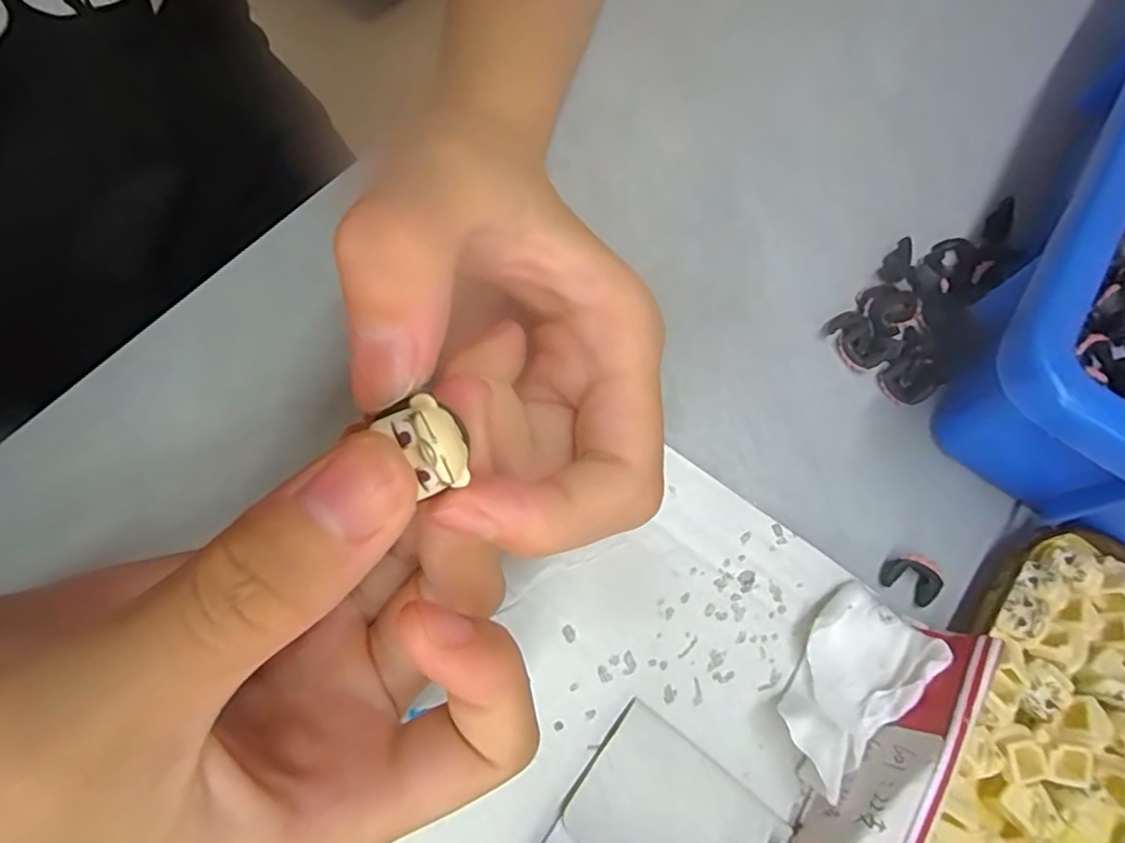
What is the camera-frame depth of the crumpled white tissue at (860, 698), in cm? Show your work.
Edge pixels: (948, 645), (824, 796)
Actual size across the line of sight ≈ 5.4 cm
Size in the image = √((948 − 824)² + (796 − 645)²) = 195 px
Focal length ≈ 610 px
Depth = focal length × actual size / size in the image = 610 × 5.4 / 195 = 16.9 cm
